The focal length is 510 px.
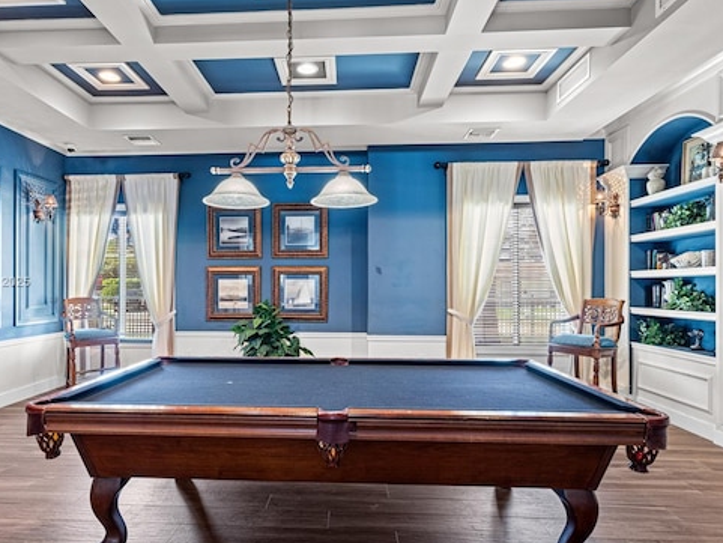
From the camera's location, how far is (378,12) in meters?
3.38

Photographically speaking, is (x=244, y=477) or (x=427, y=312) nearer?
(x=244, y=477)

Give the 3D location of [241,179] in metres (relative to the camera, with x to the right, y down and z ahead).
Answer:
(-0.68, -0.52, 2.87)

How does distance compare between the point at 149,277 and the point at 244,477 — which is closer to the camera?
the point at 244,477

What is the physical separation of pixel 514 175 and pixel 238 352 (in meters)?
3.66

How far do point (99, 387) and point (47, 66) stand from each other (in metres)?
3.09

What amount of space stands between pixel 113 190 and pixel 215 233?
1316 millimetres

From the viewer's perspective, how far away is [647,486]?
3.23 m

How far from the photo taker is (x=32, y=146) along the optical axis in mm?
5269

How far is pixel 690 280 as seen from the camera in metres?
4.81

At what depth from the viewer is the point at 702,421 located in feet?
14.1

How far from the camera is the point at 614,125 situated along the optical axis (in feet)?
18.2

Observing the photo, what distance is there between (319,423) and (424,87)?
3.40 m

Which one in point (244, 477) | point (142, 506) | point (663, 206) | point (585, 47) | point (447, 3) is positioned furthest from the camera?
point (663, 206)

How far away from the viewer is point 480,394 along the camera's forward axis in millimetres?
2334

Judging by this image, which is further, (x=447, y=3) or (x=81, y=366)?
(x=81, y=366)

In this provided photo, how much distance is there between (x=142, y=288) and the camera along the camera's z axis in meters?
5.94

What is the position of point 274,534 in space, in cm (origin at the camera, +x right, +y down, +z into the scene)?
(-42, 127, 243)

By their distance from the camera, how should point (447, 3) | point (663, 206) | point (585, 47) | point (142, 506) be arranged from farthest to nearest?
point (663, 206)
point (585, 47)
point (447, 3)
point (142, 506)

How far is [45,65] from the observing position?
390cm

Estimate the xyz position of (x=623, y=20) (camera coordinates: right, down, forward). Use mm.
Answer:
(1645, -1588, 3445)

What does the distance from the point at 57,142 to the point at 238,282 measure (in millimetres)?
2451

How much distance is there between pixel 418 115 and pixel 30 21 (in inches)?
124
